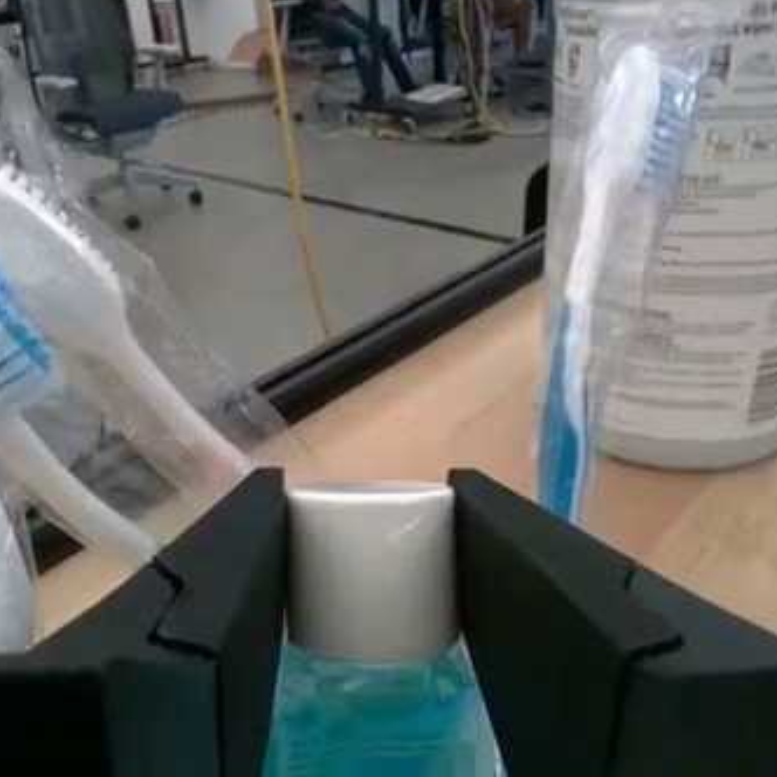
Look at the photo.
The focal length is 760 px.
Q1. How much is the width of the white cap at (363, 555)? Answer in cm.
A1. About 2.0 centimetres.

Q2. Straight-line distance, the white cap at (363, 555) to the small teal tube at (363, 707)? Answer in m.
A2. I'd say 0.026 metres.

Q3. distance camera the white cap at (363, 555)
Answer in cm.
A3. 9.2 centimetres.

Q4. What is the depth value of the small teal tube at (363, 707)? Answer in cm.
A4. 10.3 centimetres, roughly.

